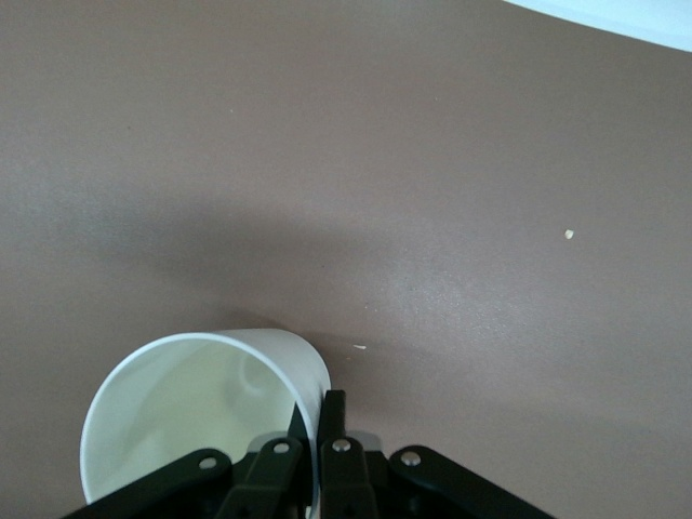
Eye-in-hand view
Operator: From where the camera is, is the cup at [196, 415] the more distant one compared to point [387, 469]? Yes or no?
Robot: yes
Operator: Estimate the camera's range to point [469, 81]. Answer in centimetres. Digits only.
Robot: 22.4
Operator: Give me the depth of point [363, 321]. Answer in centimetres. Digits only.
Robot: 21.9
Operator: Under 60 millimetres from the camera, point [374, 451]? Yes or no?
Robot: no
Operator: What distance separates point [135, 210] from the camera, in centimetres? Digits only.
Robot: 21.9
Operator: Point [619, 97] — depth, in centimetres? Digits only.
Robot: 22.4
